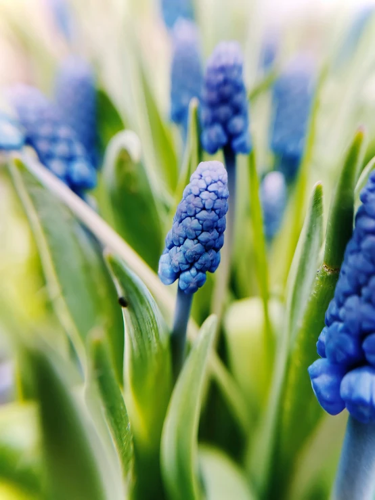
Where along the depth axis is the slender flower stem seen at (228, 237), counting from the camera?

18.1 cm.

The green stem seen at (180, 329) — depth?

15.1 cm.

Estimate the distance between the camera and the green leaf seen at (315, 312).

14.7 cm.

